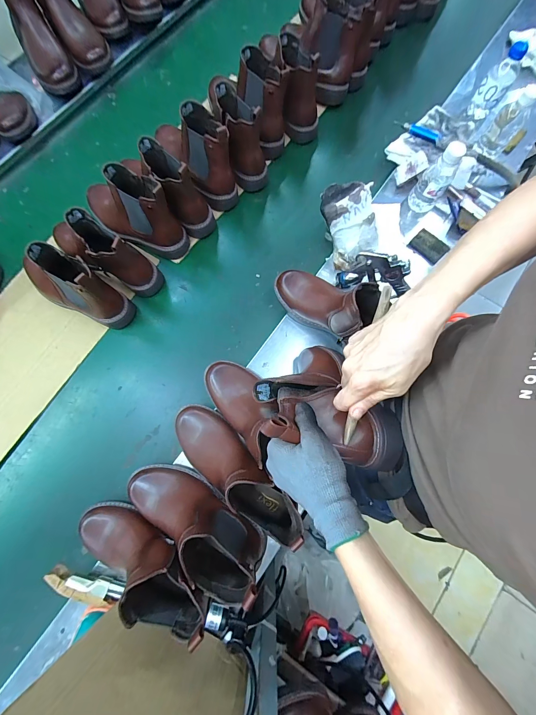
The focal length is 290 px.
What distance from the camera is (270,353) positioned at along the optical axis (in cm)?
56.7

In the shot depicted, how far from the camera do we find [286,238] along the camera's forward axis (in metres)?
0.68

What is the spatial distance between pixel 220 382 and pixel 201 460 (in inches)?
5.11

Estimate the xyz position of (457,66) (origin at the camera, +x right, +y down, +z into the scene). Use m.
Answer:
(0.699, -1.074, 1.085)

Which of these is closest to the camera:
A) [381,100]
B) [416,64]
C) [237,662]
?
[237,662]

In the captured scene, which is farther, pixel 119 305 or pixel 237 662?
pixel 119 305

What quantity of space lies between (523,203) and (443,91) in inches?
49.93

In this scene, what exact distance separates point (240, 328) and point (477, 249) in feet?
1.40

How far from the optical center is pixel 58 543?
20.65 inches

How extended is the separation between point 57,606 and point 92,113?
108.9 centimetres

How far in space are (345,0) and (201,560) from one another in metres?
1.13

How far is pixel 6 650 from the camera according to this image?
1.584 ft

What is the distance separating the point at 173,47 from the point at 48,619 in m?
1.34

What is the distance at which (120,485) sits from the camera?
52.9 cm

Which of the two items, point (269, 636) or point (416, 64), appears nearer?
point (269, 636)

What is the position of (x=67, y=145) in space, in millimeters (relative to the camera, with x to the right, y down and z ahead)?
(-506, -534, 742)

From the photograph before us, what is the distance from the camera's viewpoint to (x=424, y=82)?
40.91 inches

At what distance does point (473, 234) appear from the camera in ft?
0.96

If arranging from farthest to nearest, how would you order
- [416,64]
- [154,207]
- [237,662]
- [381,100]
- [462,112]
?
[416,64] > [381,100] > [462,112] > [154,207] > [237,662]

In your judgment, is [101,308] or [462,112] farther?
[462,112]

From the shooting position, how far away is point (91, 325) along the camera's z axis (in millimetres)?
618

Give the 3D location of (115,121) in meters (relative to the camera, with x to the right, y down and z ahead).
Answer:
(-0.406, -0.627, 0.782)

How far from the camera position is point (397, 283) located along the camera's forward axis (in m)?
0.54
